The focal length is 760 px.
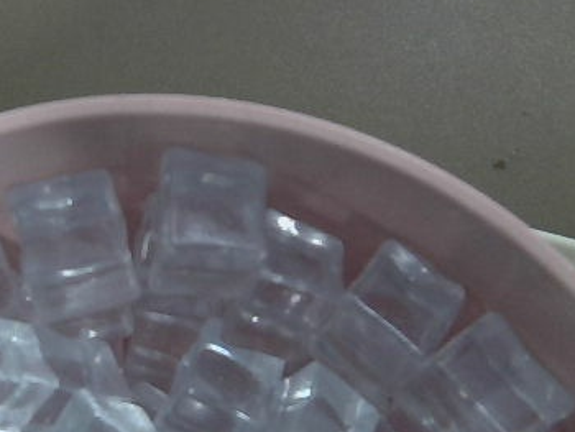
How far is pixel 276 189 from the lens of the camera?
0.145 m

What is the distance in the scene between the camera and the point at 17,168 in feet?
0.461

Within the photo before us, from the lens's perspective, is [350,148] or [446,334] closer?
[350,148]

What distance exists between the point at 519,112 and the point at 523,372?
0.106 metres

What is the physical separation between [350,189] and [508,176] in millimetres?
105

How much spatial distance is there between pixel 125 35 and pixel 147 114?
11.5cm

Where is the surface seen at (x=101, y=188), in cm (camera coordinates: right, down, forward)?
(-3.6, -0.5, 14.7)

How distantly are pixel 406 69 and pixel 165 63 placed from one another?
2.87 inches

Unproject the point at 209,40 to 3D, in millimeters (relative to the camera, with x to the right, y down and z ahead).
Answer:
(-24, -54, 234)

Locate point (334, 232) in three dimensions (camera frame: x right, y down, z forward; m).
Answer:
(0.009, 0.003, 0.153)

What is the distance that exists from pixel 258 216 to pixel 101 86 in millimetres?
111

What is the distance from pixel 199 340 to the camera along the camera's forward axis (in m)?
0.166

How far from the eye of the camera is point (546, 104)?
23.3 centimetres

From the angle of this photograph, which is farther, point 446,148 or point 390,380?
point 446,148

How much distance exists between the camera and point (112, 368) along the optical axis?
16.7 cm

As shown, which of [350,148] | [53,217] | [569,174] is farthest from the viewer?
[569,174]

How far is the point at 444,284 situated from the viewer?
0.152 m

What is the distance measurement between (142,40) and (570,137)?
0.131 m

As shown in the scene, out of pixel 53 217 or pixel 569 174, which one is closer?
pixel 53 217

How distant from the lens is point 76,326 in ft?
0.534

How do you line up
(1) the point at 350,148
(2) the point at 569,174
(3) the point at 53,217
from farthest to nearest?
(2) the point at 569,174, (3) the point at 53,217, (1) the point at 350,148

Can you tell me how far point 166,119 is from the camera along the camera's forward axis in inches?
5.11

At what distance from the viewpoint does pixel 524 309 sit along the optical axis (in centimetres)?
14.0
